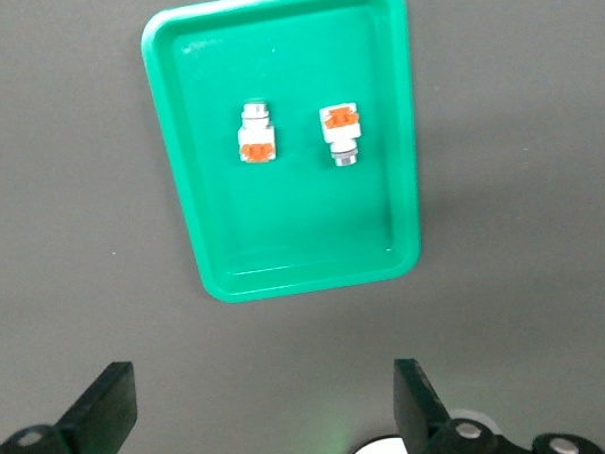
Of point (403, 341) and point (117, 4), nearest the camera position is point (117, 4).
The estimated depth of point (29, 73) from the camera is 457 millimeters.
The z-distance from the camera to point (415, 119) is 497 millimeters.
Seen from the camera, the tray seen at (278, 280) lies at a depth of 545 millimeters.
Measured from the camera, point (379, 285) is 574 millimeters away.
